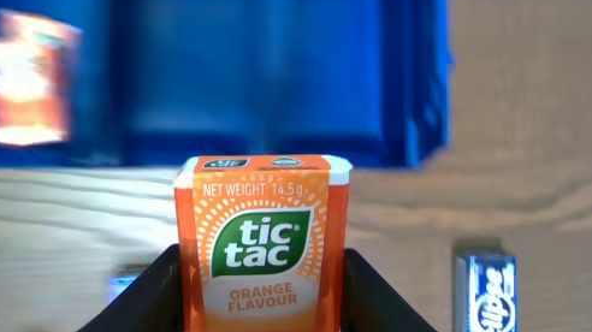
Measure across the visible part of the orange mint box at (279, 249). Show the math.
Real size ≈ 3.5 cm
Opposite edges: (181, 249), (343, 249)
Size in pixels = 343 - 181 = 162 px
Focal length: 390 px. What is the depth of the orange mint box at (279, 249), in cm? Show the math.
Depth = focal length * real size / size in pixels = 390 * 3.5 / 162 = 8.4 cm
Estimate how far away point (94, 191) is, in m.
0.275
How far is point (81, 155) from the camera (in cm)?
24.3
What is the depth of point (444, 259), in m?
0.304
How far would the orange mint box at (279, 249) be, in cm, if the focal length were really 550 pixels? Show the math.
Depth = focal length * real size / size in pixels = 550 * 3.5 / 162 = 11.9 cm
